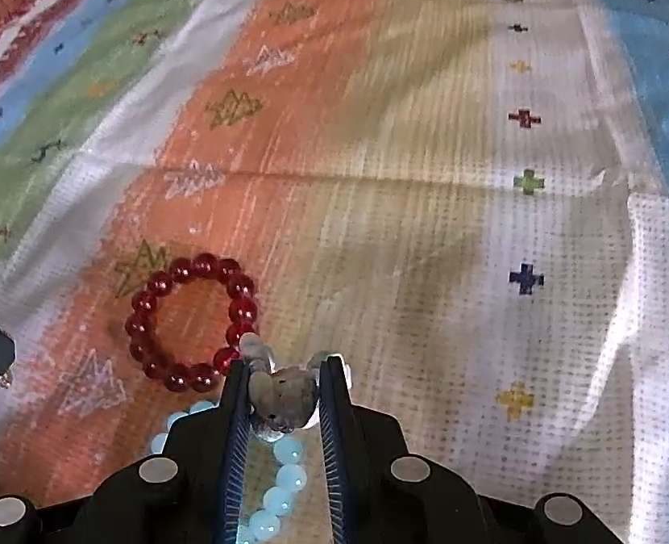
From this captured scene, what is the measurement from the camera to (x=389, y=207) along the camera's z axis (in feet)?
0.836

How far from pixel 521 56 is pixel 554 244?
0.168 meters

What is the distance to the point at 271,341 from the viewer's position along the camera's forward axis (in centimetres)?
22.4

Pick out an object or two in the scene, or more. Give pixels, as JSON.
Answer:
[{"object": "pale bead bracelet", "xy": [285, 395]}]

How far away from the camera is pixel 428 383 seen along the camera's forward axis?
203 mm

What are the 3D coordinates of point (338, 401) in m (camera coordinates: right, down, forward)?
(0.001, 0.027, 0.100)

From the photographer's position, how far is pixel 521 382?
0.194 metres

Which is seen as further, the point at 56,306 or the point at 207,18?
the point at 207,18

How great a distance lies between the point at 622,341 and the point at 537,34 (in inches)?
10.10

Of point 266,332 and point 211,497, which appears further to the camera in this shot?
point 266,332

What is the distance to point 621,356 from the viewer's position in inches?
7.51

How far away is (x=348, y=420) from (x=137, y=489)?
0.042m

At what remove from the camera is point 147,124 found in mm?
334

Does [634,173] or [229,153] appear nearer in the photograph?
[634,173]

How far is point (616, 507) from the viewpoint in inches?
5.99

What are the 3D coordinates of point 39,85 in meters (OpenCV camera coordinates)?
(-0.295, -0.188, 0.410)

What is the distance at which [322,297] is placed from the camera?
234mm

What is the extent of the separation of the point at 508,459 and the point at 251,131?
24.5cm
